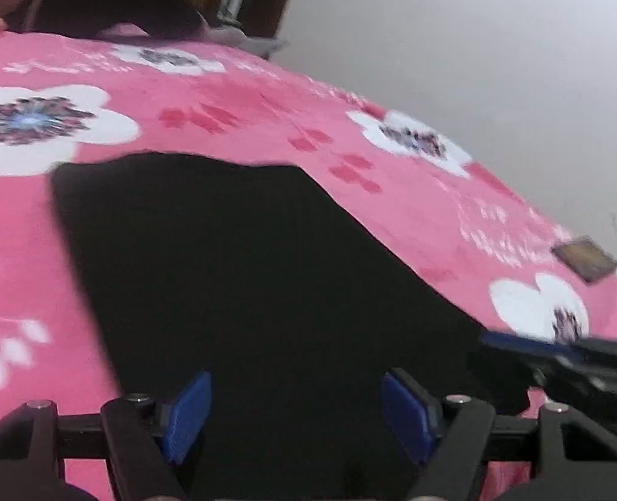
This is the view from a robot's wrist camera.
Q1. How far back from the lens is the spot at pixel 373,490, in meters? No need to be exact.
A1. Looks like 0.17 meters.

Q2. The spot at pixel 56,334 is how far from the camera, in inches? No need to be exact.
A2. That's 8 inches.

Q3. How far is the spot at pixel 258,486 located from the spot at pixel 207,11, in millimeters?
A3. My estimate is 2921 millimeters.

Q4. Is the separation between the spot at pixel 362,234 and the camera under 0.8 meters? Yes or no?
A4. yes

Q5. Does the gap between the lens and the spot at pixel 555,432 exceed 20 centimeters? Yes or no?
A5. no

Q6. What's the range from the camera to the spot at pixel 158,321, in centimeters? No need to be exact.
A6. Approximately 21 centimeters.

